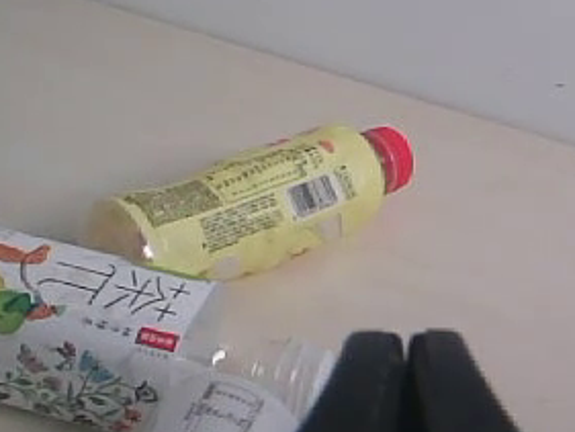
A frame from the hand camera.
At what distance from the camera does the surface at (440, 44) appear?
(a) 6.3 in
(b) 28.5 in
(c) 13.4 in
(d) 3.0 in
(b) 28.5 in
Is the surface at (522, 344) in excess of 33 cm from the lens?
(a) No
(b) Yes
(b) Yes
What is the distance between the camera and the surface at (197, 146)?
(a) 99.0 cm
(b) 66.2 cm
(b) 66.2 cm
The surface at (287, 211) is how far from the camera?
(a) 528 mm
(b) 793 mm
(a) 528 mm
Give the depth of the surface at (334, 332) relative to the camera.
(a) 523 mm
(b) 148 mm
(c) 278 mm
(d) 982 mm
(a) 523 mm
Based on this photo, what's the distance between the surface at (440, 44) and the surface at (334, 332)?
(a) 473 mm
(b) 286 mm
(b) 286 mm
